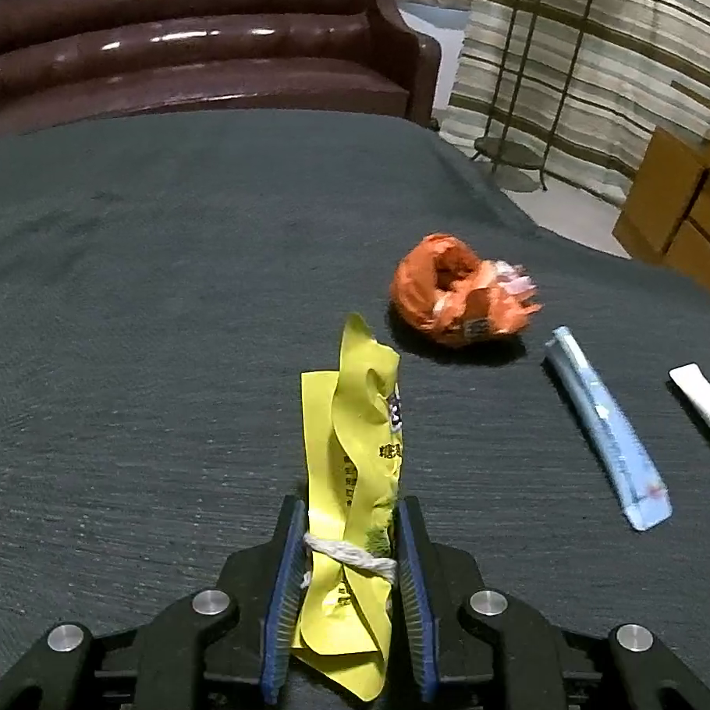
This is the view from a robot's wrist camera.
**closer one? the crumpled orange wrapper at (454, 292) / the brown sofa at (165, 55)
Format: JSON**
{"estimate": "crumpled orange wrapper"}

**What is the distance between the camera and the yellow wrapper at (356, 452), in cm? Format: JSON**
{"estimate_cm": 11}

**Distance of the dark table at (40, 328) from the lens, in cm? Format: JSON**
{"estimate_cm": 18}

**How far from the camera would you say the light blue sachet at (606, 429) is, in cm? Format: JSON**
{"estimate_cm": 17}

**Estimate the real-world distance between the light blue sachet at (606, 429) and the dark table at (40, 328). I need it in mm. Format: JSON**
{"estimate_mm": 241}

